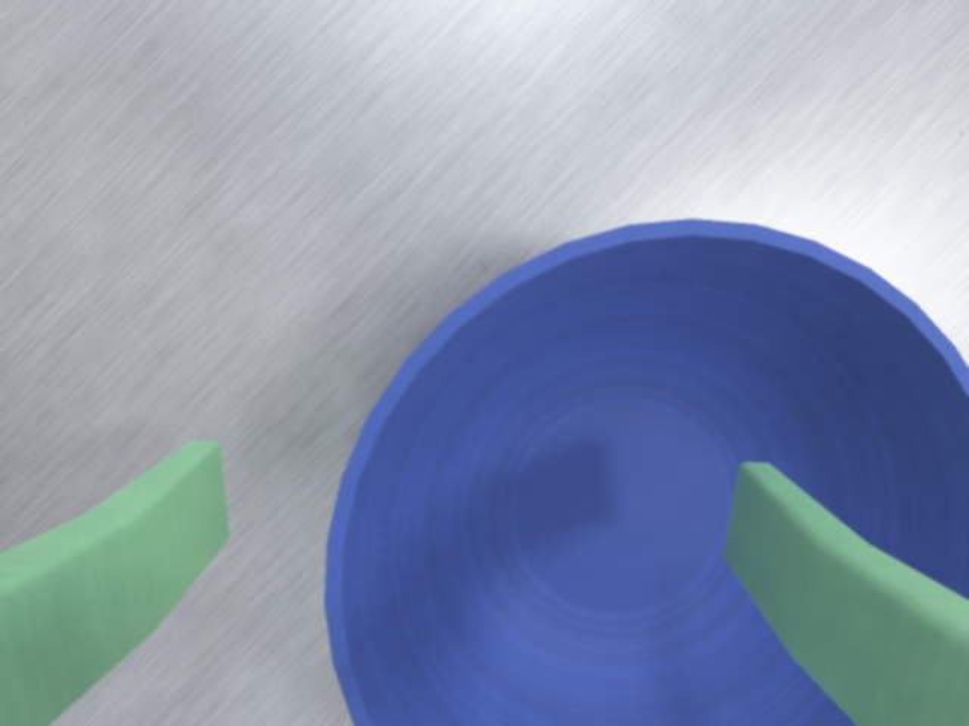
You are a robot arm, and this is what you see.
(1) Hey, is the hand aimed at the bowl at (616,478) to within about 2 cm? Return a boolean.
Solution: false
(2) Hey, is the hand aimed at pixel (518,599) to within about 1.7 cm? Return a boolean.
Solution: false
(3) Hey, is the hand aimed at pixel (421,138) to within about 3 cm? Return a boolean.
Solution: false
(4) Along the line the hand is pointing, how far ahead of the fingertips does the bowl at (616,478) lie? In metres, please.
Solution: 0.028 m
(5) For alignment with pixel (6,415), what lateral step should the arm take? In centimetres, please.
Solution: left by 11.5 cm
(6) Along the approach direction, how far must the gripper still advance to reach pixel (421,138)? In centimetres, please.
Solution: 4.5 cm
